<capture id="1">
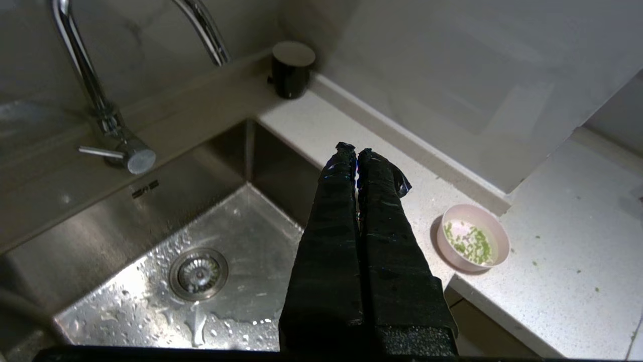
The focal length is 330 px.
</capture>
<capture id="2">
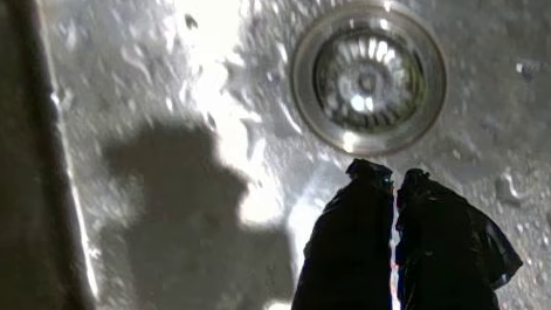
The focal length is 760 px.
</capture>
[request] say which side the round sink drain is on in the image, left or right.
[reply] right
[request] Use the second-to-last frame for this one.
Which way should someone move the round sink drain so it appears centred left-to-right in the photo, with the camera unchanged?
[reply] right
